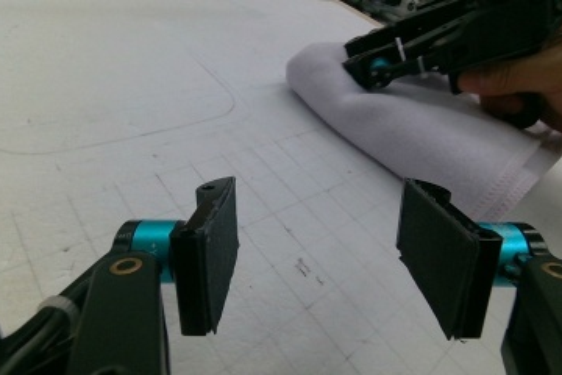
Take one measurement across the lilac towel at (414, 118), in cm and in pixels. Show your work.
Physical size ~ 17.3 cm
Endpoints: (300, 52), (531, 185)
Apparent size = sqrt((531 - 300)**2 + (185 - 52)**2) = 267 px
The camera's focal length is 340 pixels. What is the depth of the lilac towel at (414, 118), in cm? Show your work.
Distance = focal length * physical size / apparent size = 340 * 17.3 / 267 = 22.0 cm
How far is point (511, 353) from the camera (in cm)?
7.0
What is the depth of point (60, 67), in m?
0.212
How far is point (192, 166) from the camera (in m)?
0.181
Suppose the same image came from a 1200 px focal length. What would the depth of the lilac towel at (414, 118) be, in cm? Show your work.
Distance = focal length * physical size / apparent size = 1200 * 17.3 / 267 = 77.8 cm
